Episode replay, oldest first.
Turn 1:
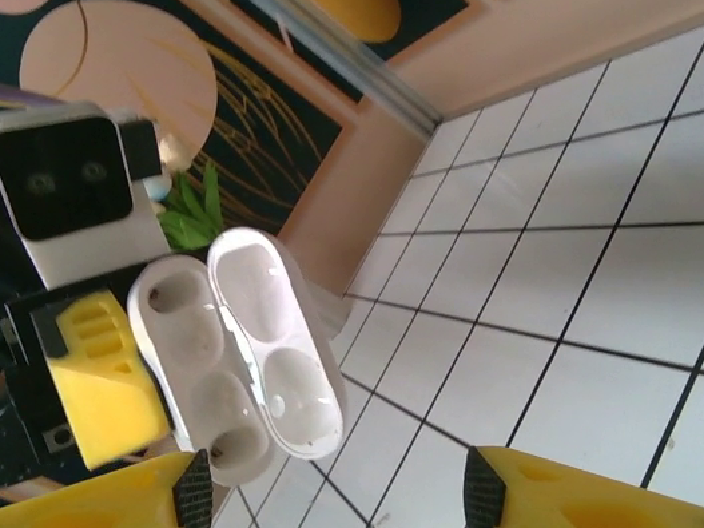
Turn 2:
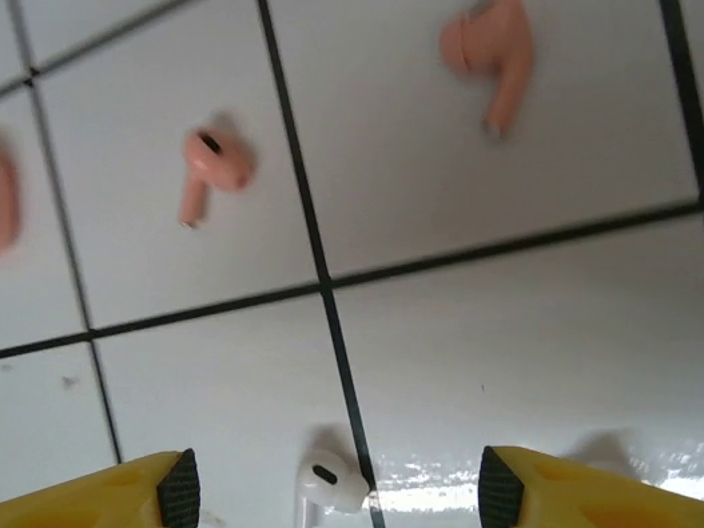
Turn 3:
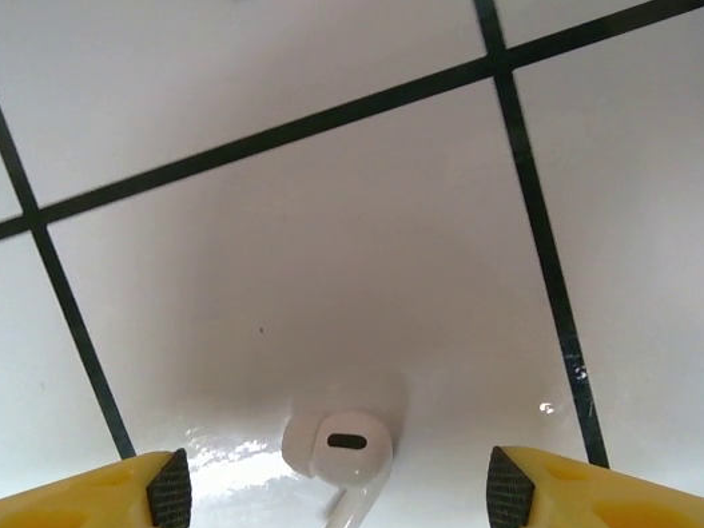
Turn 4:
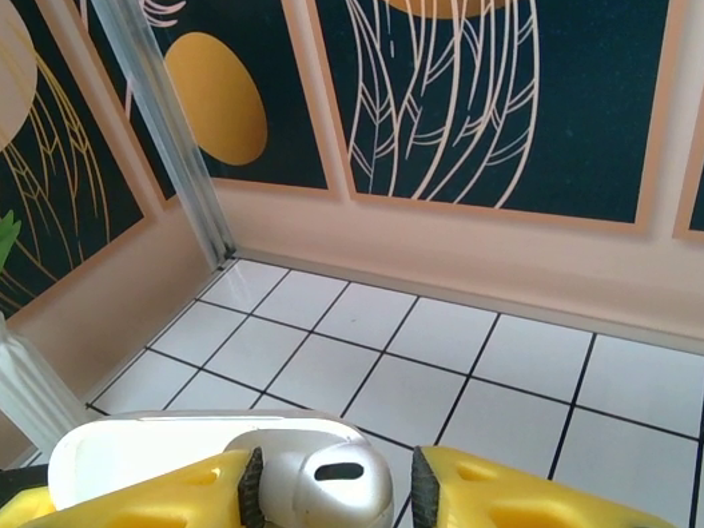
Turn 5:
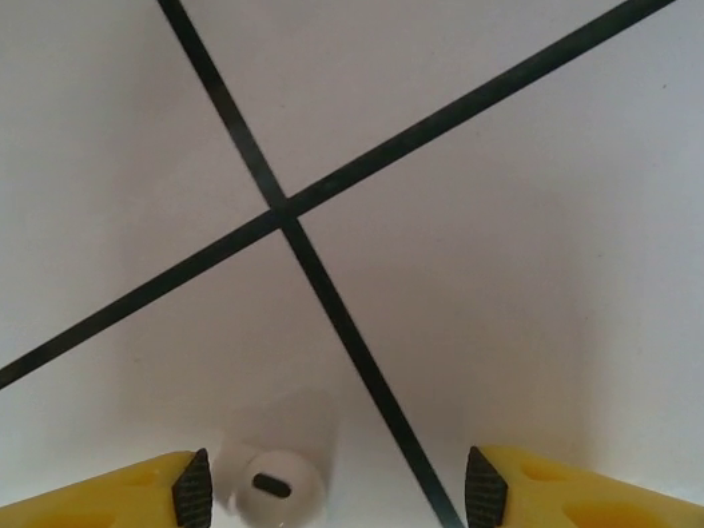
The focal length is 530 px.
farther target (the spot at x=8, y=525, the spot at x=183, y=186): The spot at x=183, y=186
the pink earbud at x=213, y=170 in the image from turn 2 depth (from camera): 0.16 m
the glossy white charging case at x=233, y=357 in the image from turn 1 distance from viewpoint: 0.14 m
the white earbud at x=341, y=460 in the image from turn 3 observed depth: 0.11 m
